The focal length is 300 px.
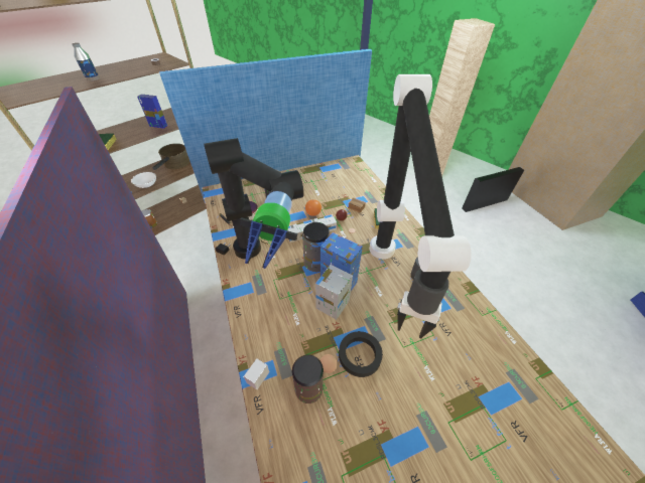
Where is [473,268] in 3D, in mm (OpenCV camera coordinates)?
(908, 161, 1829)

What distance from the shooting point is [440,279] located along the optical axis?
1.807ft

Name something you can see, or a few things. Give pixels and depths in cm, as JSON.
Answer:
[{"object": "box", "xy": [341, 256], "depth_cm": 79.4}, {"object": "can", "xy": [307, 378], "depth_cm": 62.1}, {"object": "block", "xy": [256, 373], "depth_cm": 70.3}]

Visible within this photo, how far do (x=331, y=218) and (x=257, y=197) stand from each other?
33.9 centimetres

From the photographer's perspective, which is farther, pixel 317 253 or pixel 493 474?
pixel 317 253

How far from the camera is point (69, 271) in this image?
0.630m

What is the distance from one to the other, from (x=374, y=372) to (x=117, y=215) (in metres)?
0.921

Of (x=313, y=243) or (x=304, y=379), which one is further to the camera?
(x=313, y=243)

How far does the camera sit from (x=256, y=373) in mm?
703

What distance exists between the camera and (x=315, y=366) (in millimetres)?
639

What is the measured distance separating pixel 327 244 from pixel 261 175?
0.841ft

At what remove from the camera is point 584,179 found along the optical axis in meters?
1.855

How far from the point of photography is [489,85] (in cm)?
233.4

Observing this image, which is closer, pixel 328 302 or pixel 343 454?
pixel 343 454

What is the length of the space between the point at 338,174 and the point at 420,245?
0.851 meters

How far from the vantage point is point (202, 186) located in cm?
126.8

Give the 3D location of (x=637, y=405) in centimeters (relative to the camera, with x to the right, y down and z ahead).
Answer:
(136.1, 70.8, 131.2)

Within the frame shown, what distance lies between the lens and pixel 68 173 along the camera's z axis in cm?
73.9
